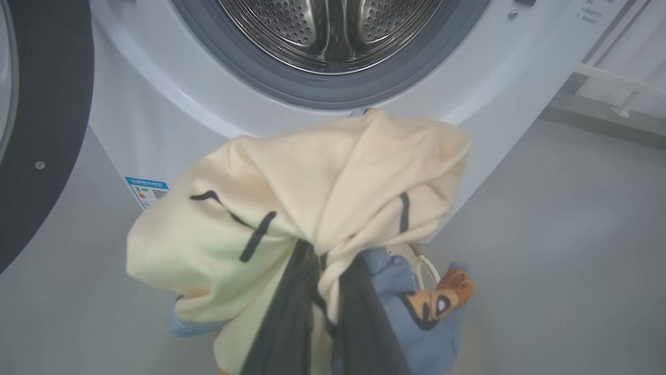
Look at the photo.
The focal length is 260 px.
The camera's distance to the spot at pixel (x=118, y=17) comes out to twenty-four centimetres.
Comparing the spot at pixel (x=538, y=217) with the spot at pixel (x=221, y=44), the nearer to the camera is the spot at pixel (x=221, y=44).
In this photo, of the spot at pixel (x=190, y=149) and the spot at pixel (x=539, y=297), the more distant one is the spot at pixel (x=539, y=297).
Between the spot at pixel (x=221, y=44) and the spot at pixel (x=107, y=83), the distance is fourteen centimetres.
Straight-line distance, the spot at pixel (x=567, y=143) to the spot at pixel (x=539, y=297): eighty centimetres.
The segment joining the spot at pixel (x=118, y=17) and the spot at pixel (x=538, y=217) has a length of ninety centimetres.
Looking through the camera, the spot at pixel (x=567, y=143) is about ninety-seven centimetres away.
